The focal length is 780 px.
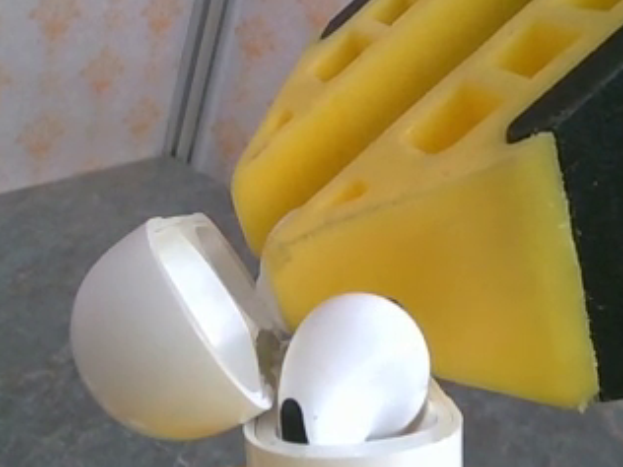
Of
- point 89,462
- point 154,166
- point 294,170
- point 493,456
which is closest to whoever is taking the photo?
point 294,170

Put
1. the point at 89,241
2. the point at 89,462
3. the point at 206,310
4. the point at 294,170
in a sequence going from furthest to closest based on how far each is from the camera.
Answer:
the point at 89,241, the point at 89,462, the point at 294,170, the point at 206,310

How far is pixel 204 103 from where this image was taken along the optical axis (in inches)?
36.73

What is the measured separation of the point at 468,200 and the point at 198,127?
0.89 m

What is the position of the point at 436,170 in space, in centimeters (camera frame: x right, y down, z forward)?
(1.3, -0.7, 8.1)

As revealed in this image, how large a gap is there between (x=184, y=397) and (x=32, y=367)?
1.694 ft

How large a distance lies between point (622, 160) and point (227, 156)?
2.926 feet

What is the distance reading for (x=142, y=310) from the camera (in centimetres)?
6.6

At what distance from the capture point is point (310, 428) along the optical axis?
6.9 centimetres

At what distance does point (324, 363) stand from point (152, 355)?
15mm

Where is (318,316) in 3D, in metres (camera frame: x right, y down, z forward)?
(0.001, 0.008, 0.075)

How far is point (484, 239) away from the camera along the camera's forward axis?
80 millimetres

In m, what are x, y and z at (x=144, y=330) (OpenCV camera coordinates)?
(-0.014, 0.008, 0.066)

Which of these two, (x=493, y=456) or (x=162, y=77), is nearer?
(x=493, y=456)

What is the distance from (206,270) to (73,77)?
0.77 meters

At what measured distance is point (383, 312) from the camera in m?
0.07

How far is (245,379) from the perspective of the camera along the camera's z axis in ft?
0.23

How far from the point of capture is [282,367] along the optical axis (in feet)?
0.24

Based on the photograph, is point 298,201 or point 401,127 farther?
point 298,201

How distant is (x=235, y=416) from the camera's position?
69 millimetres

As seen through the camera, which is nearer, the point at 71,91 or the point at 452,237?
the point at 452,237

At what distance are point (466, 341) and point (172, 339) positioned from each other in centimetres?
3.8

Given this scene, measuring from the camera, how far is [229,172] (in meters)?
0.96
